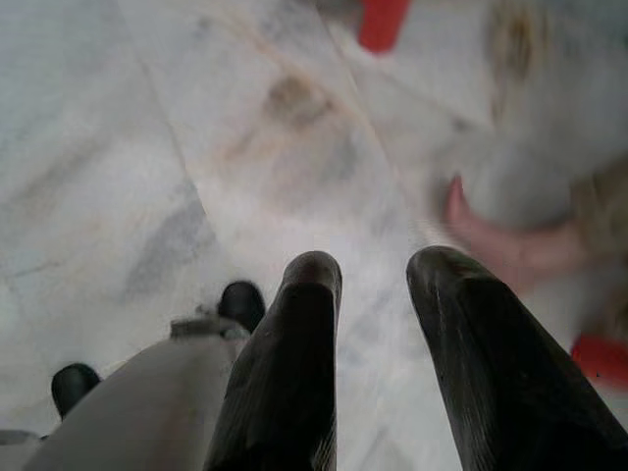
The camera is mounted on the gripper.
the surface at x=549, y=212 vs the surface at x=233, y=233 farther:
The surface at x=549, y=212.
the surface at x=410, y=71 → the surface at x=256, y=18 length:
11.2 in.
the surface at x=561, y=135 / the surface at x=549, y=212 distance:
6.8 in.
point-to-point distance the surface at x=233, y=233–the surface at x=58, y=312:
11.7 in.
depth to the surface at x=256, y=18:
27.0 in.
